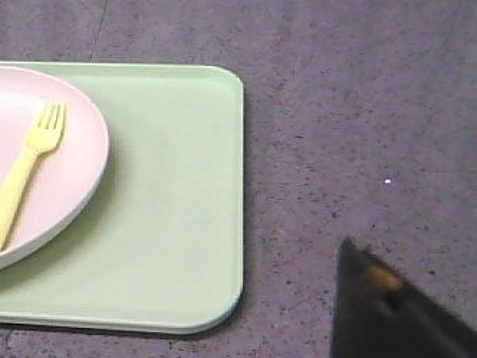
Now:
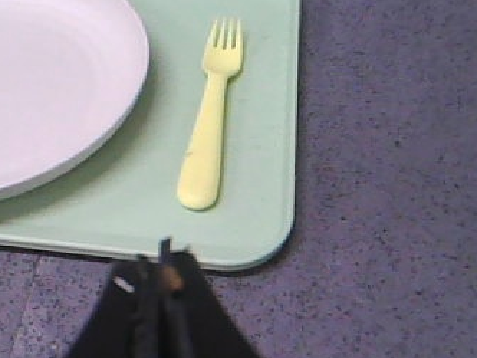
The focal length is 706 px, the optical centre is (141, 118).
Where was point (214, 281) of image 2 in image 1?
[174, 344]
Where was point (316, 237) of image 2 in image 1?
[265, 300]
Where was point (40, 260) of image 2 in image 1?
[12, 334]
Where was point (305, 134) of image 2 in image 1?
[252, 210]
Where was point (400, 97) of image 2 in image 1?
[335, 174]
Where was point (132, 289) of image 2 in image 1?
on the gripper
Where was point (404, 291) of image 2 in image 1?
hidden
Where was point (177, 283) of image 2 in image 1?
on the gripper
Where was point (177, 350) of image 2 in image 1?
on the gripper
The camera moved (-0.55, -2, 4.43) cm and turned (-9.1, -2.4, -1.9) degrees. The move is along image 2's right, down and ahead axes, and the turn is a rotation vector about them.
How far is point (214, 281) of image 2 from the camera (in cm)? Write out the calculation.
Match in image 1: (174, 344)
Lens distortion: small
Corrected for the turn = (174, 344) rotated by (9.1, 2.4, 1.9) degrees = (197, 227)
Parallax in y = 227 − 281 = -54 px
Pixels from centre = 227 − 118 = 109 px
Depth = (focal length × move down − pixels from centre × move ahead) ÷ parallax = (706 × (-2) − 109 × 4.43) ÷ (-54) = (-1412 − 482.87) ÷ (-54) = -1894.87 ÷ (-54) = 35.1 cm
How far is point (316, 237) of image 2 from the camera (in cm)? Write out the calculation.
Match in image 1: (265, 300)
Lens distortion: small
Corrected for the turn = (265, 300) rotated by (9.1, 2.4, 1.9) degrees = (288, 190)
Parallax in y = 190 − 237 = -47 px
Pixels from centre = 190 − 118 = 72 px
Depth = (focal length × move down − pixels from centre × move ahead) ÷ parallax = (706 × (-2) − 72 × 4.43) ÷ (-47) = (-1412 − 318.96) ÷ (-47) = -1730.96 ÷ (-47) = 36.8 cm
